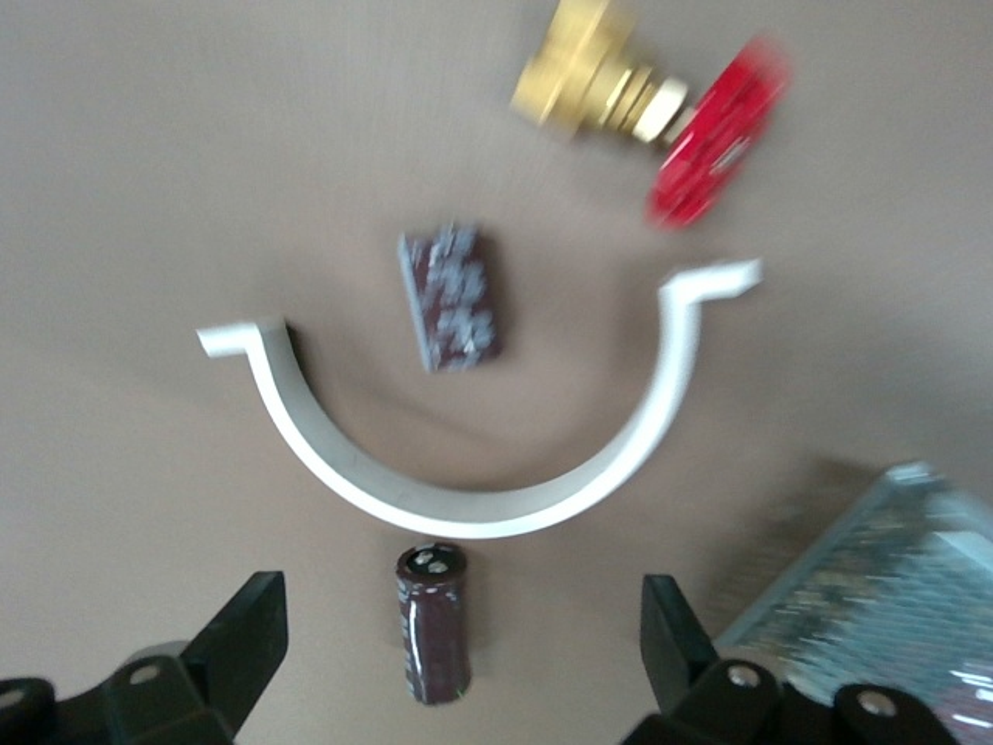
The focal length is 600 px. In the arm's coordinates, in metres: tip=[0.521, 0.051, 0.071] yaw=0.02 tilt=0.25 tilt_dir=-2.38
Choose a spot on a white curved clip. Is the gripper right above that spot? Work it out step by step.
White curved clip: pixel (466, 514)
Where the gripper would land: (514, 479)
Error right in the image: about -0.016 m
Error up in the image: about -0.009 m
Image right, in the arm's axes = (cos(yaw), sin(yaw)) = (cos(0.02), sin(0.02)) = (1.000, 0.020)
Image up, in the arm's axes = (-sin(yaw), cos(yaw)) = (-0.020, 1.000)
Move = error right * image right + error up * image up = -0.016 * (1.000, 0.020) + (-0.009) * (-0.020, 1.000) = (-0.016, -0.009) m
New position = tip + move = (0.521, 0.051) + (-0.016, -0.009) = (0.505, 0.042) m
Distance to move = sqrt((-0.016)^2 + (-0.009)^2) = 0.018 m
Lined up (within 0.02 m)? 0.018 < 0.02, so yes
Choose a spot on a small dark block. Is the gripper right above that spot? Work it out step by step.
Small dark block: pixel (452, 295)
Where the gripper would land: (514, 479)
Error right in the image: about -0.014 m
Error up in the image: about 0.077 m
Image right, in the arm's axes = (cos(yaw), sin(yaw)) = (cos(0.02), sin(0.02)) = (1.000, 0.020)
Image up, in the arm's axes = (-sin(yaw), cos(yaw)) = (-0.020, 1.000)
Move = error right * image right + error up * image up = -0.014 * (1.000, 0.020) + 0.077 * (-0.020, 1.000) = (-0.016, 0.077) m
New position = tip + move = (0.521, 0.051) + (-0.016, 0.077) = (0.505, 0.128) m
Distance to move = sqrt((-0.016)^2 + 0.077^2) = 0.079 m
Lined up (within 0.02 m)? 0.079 >= 0.02, so no
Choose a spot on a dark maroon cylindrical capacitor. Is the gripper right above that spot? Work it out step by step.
Dark maroon cylindrical capacitor: pixel (432, 621)
Where the gripper would land: (514, 479)
Error right in the image: about -0.031 m
Error up in the image: about -0.055 m
Image right, in the arm's axes = (cos(yaw), sin(yaw)) = (cos(0.02), sin(0.02)) = (1.000, 0.020)
Image up, in the arm's axes = (-sin(yaw), cos(yaw)) = (-0.020, 1.000)
Move = error right * image right + error up * image up = -0.031 * (1.000, 0.020) + (-0.055) * (-0.020, 1.000) = (-0.030, -0.056) m
New position = tip + move = (0.521, 0.051) + (-0.030, -0.056) = (0.491, -0.005) m
Distance to move = sqrt((-0.030)^2 + (-0.056)^2) = 0.064 m
Lined up (within 0.02 m)? 0.064 >= 0.02, so no
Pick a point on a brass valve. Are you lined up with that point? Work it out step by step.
Brass valve: pixel (653, 100)
Where the gripper would land: (514, 479)
Error right in the image: about 0.049 m
Error up in the image: about 0.135 m
Image right, in the arm's axes = (cos(yaw), sin(yaw)) = (cos(0.02), sin(0.02)) = (1.000, 0.020)
Image up, in the arm's axes = (-sin(yaw), cos(yaw)) = (-0.020, 1.000)
Move = error right * image right + error up * image up = 0.049 * (1.000, 0.020) + 0.135 * (-0.020, 1.000) = (0.046, 0.136) m
New position = tip + move = (0.521, 0.051) + (0.046, 0.136) = (0.567, 0.187) m
Distance to move = sqrt(0.046^2 + 0.136^2) = 0.144 m
Lined up (within 0.02 m)? 0.144 >= 0.02, so no
